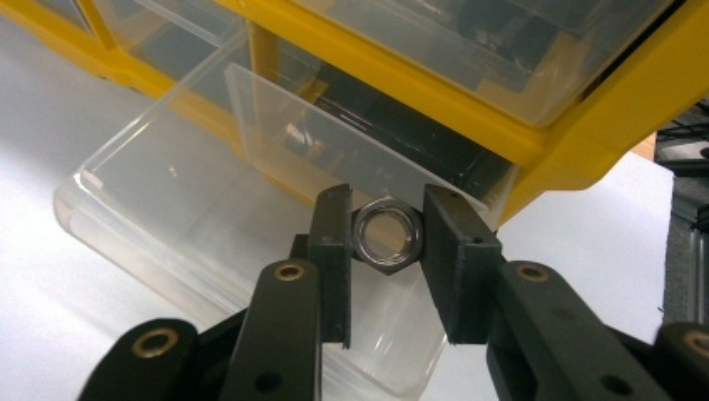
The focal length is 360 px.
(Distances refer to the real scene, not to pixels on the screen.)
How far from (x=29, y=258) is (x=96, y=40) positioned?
0.137 meters

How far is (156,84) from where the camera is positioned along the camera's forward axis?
0.734 ft

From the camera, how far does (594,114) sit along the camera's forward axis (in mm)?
97

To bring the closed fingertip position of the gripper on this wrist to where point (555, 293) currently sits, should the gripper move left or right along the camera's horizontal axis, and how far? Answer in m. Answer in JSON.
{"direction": "right", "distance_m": 0.028}

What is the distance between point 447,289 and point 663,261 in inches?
10.10

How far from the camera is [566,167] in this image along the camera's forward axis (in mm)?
111

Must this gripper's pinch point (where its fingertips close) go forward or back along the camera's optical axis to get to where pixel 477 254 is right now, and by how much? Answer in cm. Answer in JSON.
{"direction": "back", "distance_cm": 3.8}

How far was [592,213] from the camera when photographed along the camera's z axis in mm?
258

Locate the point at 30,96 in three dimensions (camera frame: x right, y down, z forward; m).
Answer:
(-0.209, -0.067, 0.234)

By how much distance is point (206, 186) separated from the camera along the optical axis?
0.733 ft

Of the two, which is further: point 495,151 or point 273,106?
point 273,106

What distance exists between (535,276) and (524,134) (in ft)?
0.206

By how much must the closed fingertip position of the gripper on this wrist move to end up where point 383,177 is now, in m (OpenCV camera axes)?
(0.003, -0.015, 0.035)

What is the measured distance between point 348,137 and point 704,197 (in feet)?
5.113

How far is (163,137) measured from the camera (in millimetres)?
129

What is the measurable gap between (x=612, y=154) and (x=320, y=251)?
88mm

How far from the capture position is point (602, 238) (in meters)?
0.249

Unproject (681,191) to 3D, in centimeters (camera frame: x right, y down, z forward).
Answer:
(107.8, -2.8, 118.7)

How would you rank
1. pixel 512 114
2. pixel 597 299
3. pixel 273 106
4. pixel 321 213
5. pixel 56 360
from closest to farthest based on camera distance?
pixel 321 213
pixel 512 114
pixel 273 106
pixel 56 360
pixel 597 299

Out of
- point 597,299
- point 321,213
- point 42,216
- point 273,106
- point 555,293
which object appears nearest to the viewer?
point 555,293

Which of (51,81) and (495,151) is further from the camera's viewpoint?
(51,81)

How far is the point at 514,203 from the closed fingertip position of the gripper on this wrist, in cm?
5.3

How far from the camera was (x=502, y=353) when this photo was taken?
0.233 feet

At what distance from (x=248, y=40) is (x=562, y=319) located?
14.5cm

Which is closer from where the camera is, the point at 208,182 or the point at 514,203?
the point at 514,203

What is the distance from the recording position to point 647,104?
8.9cm

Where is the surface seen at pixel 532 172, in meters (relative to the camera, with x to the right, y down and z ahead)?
(0.058, -0.009, 0.118)
